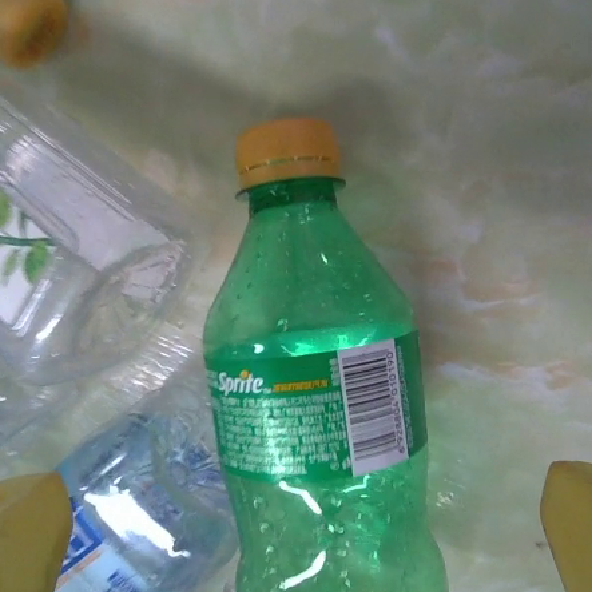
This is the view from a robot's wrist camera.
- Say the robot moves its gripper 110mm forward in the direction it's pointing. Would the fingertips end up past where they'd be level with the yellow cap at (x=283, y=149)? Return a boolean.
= true
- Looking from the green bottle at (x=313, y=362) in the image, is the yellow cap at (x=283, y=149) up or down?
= up
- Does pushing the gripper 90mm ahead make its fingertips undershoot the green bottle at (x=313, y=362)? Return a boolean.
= false
